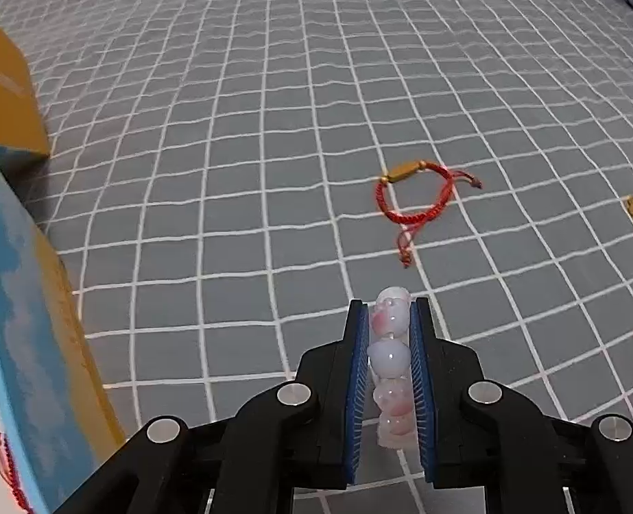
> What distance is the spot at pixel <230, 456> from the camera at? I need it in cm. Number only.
6.3
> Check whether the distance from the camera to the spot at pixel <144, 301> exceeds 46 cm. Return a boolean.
False
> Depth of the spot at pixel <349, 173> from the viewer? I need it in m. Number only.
0.330
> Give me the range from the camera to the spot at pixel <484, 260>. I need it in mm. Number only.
271
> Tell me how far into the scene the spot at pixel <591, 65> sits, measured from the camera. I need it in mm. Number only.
433
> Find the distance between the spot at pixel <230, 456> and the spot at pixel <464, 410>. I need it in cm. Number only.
4.2
